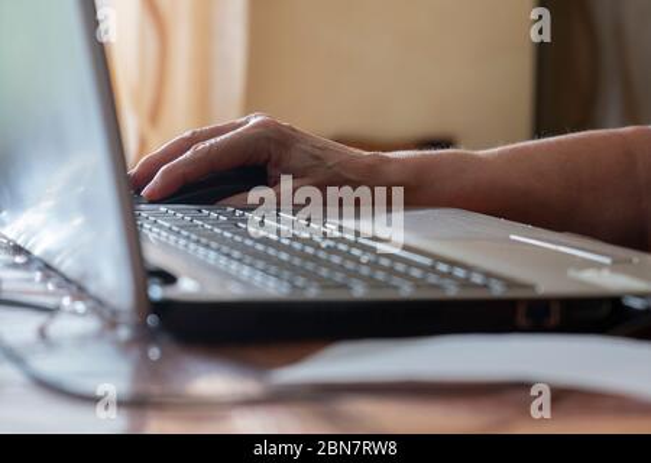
Q1. depth from camera for the laptop keyboard
No need to be exact.
A1. 60 centimetres.

